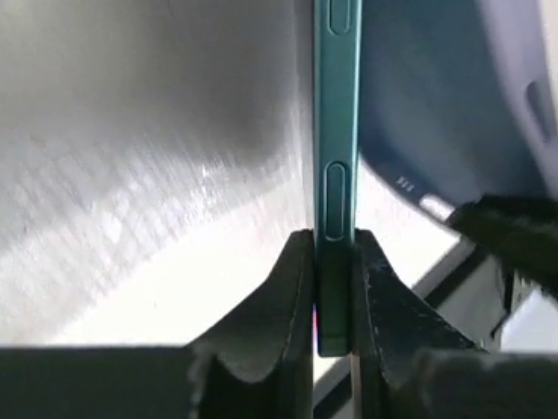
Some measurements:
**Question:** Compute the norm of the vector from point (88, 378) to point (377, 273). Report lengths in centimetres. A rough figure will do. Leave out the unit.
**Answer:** 8

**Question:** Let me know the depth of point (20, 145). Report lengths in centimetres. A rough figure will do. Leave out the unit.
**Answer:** 13

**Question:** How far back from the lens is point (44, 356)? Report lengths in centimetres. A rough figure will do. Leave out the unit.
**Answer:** 4

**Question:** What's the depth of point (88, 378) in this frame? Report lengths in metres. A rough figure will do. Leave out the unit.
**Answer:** 0.04

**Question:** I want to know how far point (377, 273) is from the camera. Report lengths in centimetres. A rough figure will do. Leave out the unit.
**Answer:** 11

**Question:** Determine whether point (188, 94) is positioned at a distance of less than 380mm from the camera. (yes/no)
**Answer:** yes

